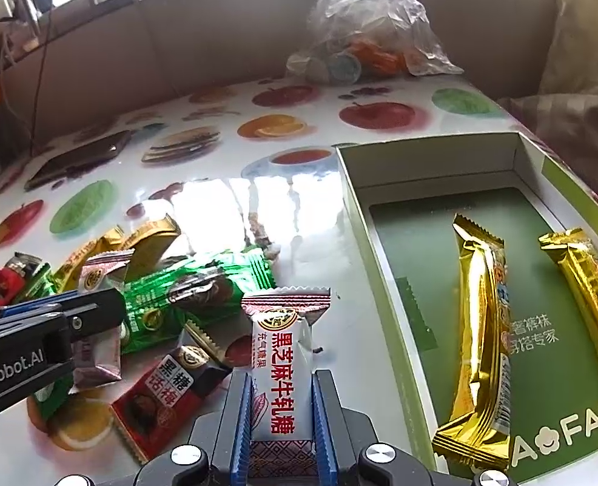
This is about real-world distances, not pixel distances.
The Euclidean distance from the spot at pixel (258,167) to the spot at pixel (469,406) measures 26.0 cm.
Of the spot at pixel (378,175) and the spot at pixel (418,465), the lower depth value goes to the spot at pixel (418,465).
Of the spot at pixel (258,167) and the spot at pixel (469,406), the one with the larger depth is the spot at pixel (258,167).
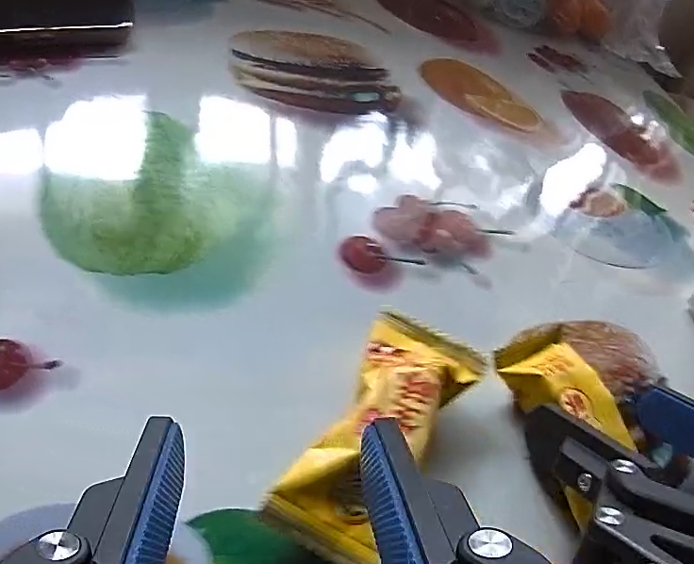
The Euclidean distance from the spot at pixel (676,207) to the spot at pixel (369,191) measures 22.5 cm.
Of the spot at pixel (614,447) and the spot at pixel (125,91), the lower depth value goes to the spot at pixel (614,447).
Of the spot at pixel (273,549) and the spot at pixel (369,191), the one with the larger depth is the spot at pixel (369,191).
